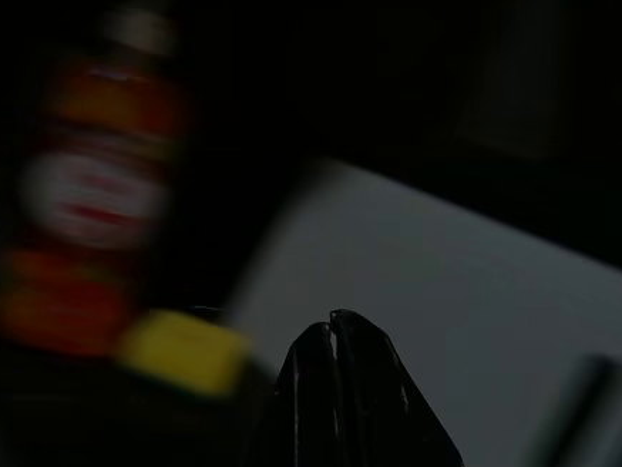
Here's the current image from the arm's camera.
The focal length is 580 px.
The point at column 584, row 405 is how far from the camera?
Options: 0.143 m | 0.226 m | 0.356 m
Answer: 0.356 m
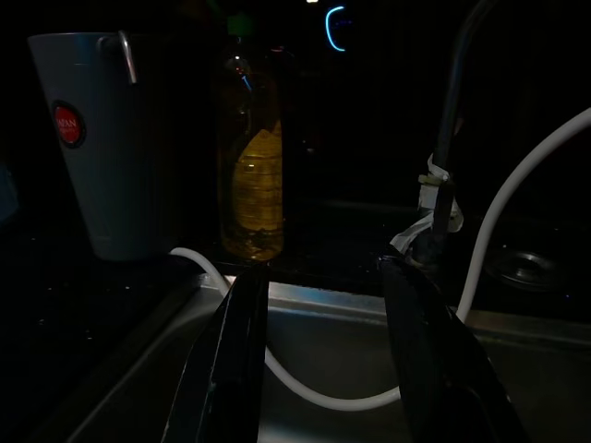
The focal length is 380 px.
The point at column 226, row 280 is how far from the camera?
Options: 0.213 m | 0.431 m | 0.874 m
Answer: 0.431 m
